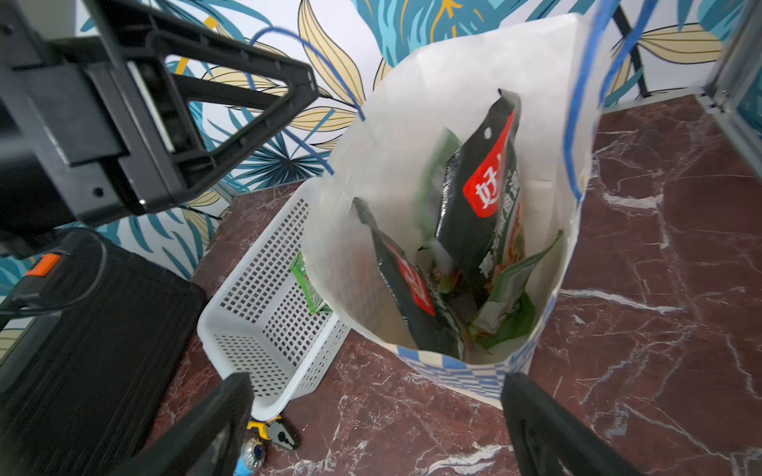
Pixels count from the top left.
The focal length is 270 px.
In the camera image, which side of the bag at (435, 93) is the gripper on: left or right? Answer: left
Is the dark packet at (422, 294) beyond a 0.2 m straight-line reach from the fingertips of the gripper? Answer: no
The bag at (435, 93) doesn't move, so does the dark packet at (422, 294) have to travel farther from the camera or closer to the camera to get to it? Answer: farther
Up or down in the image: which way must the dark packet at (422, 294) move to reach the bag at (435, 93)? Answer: up
